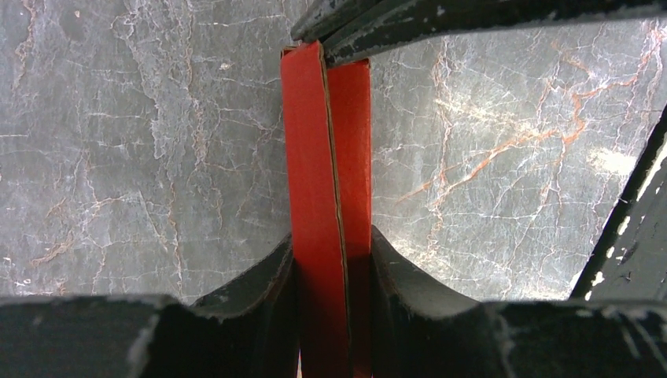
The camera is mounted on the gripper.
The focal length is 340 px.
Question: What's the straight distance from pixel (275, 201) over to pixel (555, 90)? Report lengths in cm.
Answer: Around 15.8 cm.

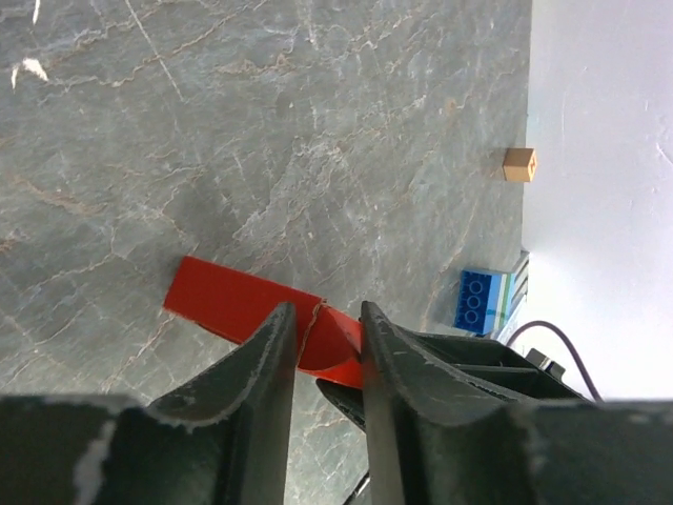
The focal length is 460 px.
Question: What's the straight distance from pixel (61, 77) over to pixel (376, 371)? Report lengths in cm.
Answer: Around 14.1 cm.

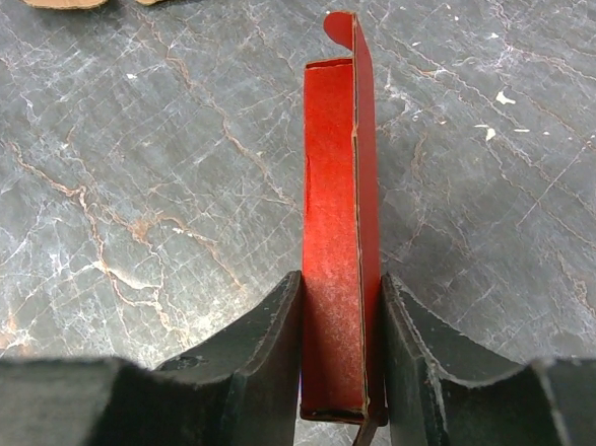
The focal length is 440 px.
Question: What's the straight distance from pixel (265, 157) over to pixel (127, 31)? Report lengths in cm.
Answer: Around 14.0 cm.

